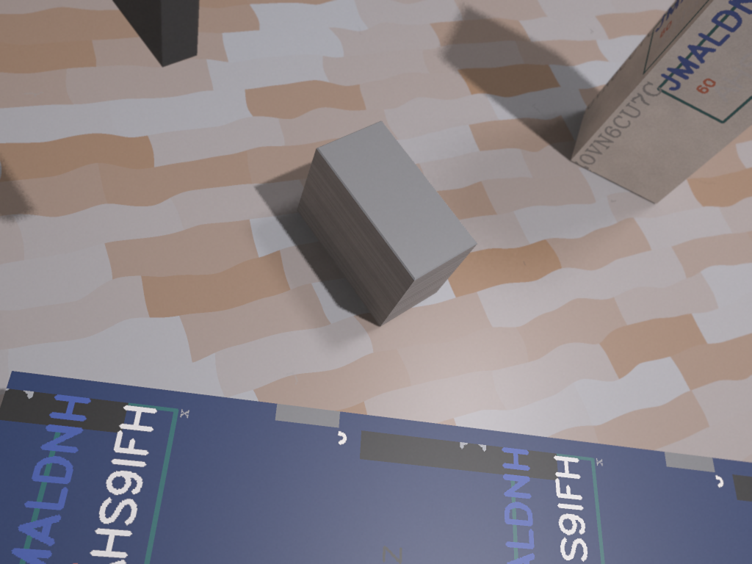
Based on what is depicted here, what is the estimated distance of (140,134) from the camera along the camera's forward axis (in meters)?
0.25

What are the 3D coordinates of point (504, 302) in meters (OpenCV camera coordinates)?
(0.052, 0.008, 0.263)

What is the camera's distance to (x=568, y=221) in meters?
0.29

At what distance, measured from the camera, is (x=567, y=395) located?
252 millimetres

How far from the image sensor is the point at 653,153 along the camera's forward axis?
0.29m

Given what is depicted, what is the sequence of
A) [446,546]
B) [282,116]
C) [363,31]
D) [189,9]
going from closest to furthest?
[189,9], [446,546], [282,116], [363,31]

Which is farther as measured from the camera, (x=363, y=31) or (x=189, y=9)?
(x=363, y=31)

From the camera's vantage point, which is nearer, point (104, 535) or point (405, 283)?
point (104, 535)

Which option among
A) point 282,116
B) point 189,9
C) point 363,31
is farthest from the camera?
point 363,31

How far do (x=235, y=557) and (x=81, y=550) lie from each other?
0.122 ft

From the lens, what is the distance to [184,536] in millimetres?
167

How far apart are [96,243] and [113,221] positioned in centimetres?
1.0

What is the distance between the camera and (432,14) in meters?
0.33

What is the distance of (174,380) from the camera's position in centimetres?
21.5

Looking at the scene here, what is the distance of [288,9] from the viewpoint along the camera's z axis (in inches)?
11.82

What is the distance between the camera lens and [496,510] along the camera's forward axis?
0.19 metres

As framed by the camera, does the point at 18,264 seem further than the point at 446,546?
Yes

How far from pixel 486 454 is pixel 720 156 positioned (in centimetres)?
23.3

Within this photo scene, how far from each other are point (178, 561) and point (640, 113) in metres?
0.24

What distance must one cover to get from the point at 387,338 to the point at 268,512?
85mm

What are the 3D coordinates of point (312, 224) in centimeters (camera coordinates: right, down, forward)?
(-2.4, -2.2, 24.9)

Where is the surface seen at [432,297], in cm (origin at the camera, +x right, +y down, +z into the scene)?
(2.2, 0.6, 25.5)

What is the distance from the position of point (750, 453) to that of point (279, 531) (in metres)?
0.20
